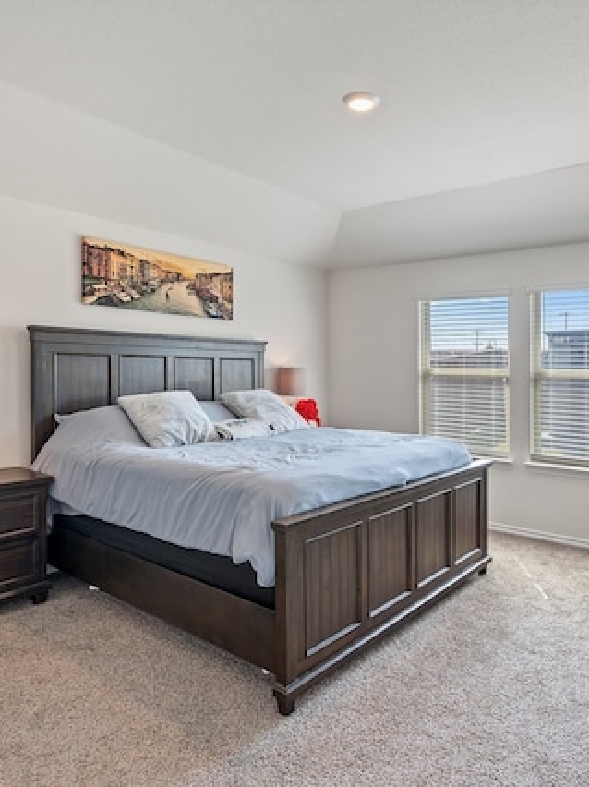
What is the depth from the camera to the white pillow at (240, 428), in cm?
402.3
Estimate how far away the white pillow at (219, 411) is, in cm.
439.1
